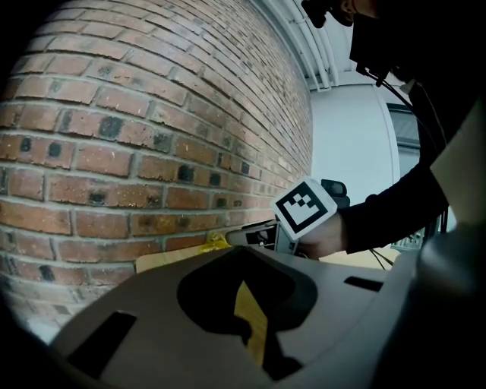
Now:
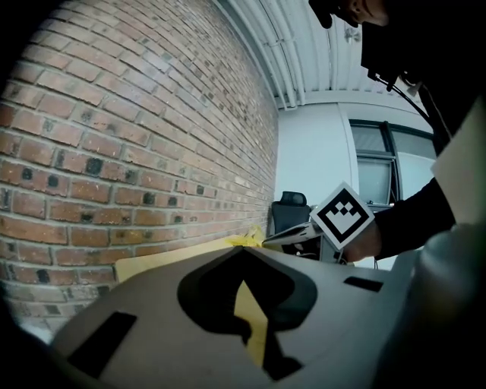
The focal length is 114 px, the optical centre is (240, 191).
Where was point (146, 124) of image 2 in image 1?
[183, 81]
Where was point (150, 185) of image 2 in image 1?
[188, 156]
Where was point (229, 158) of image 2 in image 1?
[273, 135]
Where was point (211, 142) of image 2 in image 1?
[255, 113]
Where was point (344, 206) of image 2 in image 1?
moved
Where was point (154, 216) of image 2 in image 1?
[192, 197]
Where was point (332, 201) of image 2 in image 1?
moved
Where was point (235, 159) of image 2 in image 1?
[278, 136]
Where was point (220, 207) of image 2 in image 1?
[264, 191]
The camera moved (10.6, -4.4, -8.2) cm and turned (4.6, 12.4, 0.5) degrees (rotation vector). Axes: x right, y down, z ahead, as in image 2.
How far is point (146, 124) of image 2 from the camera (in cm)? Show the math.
Same point in image 1: (183, 81)
Lens distortion: too large to triangulate
Estimated depth ~ 26.2 cm
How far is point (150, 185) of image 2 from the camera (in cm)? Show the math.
Same point in image 1: (188, 156)
Lens distortion: too large to triangulate
Estimated depth ~ 30.3 cm
